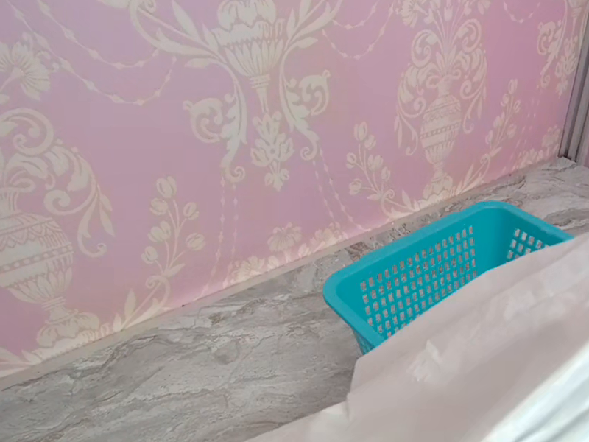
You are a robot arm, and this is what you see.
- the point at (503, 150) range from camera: 0.842 meters.
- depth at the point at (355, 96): 0.678 meters.
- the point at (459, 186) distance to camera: 0.827 meters.
